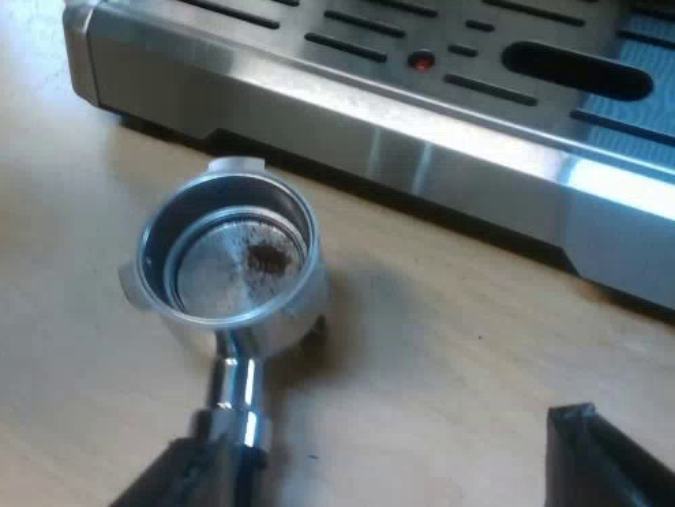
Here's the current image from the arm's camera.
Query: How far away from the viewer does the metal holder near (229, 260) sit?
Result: 28.6 cm from the camera.
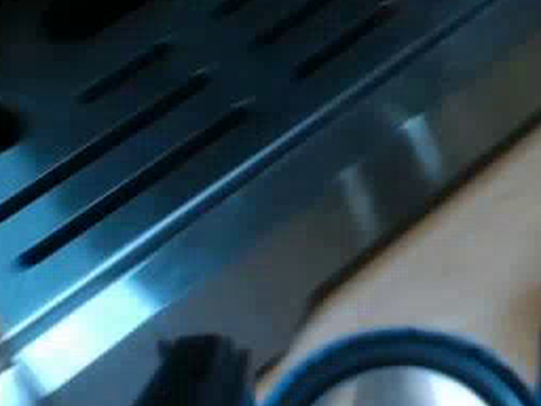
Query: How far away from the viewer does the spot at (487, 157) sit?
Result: 36.7 cm from the camera.
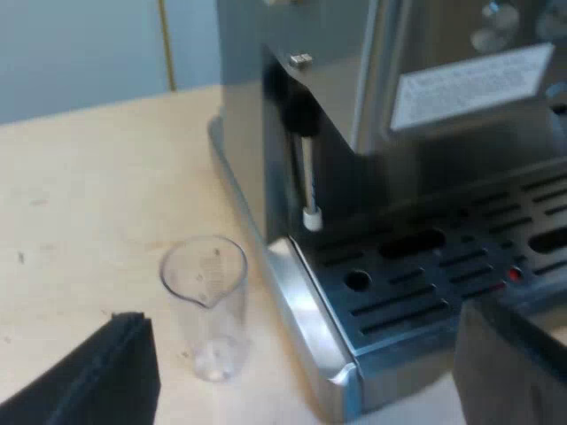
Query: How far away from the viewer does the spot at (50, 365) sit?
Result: 40.3 cm from the camera.
